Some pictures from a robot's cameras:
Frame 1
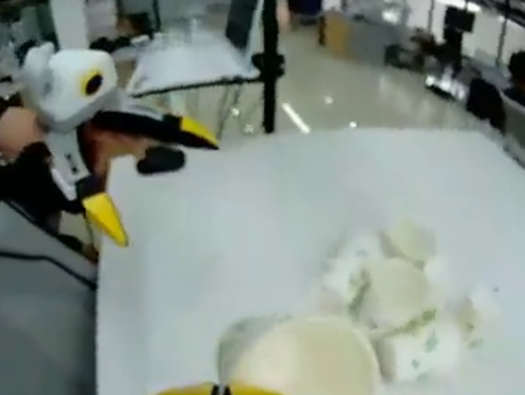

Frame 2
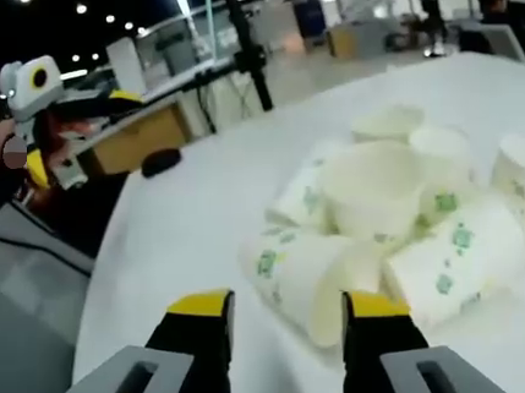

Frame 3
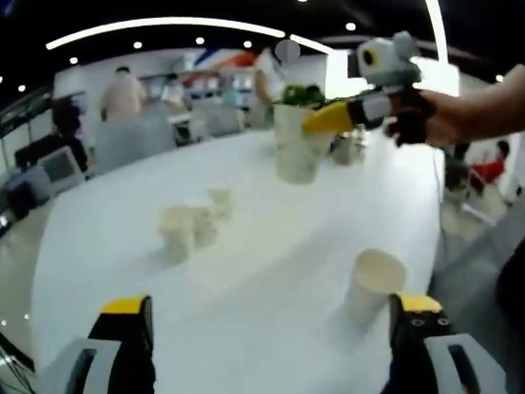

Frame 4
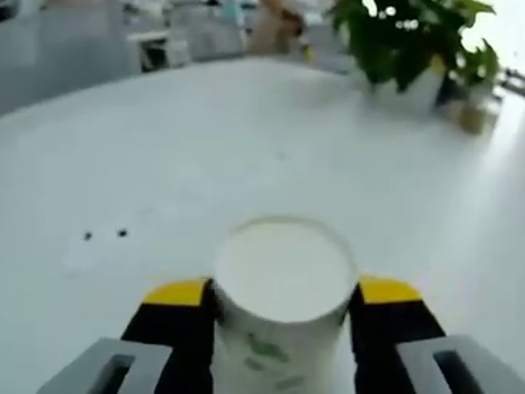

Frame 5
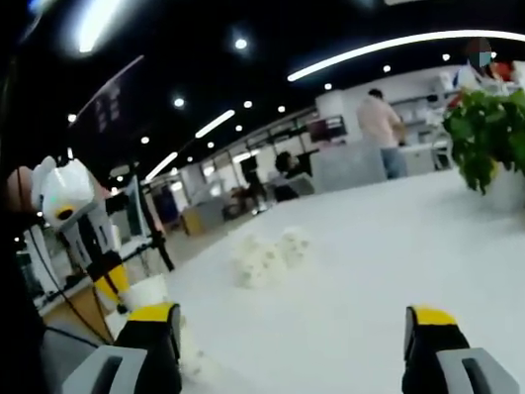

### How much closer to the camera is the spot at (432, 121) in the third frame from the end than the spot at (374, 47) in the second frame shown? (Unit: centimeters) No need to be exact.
376

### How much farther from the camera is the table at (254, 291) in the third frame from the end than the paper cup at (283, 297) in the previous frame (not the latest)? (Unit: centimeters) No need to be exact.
21

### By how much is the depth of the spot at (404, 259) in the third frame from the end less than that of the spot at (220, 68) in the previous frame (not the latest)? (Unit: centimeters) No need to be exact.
45

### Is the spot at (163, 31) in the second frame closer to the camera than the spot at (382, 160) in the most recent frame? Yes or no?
no

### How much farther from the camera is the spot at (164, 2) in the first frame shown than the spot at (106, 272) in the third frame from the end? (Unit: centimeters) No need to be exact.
437

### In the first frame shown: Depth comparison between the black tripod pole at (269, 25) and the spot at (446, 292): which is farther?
black tripod pole at (269, 25)

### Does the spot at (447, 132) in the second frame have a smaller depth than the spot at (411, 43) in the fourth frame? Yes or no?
yes

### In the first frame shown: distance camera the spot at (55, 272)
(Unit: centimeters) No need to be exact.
31

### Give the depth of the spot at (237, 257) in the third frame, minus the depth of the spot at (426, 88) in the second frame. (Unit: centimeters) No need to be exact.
-8

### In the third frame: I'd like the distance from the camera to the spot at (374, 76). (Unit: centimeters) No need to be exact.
21

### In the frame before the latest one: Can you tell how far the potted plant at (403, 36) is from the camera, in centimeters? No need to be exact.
38

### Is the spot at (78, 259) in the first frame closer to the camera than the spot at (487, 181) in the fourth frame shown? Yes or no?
no

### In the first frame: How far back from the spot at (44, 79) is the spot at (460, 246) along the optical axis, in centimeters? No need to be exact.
28

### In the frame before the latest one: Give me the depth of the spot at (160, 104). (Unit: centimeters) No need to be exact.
50

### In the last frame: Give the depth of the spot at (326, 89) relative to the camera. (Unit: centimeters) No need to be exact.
460

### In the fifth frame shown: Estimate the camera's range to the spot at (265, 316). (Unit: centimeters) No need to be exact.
32

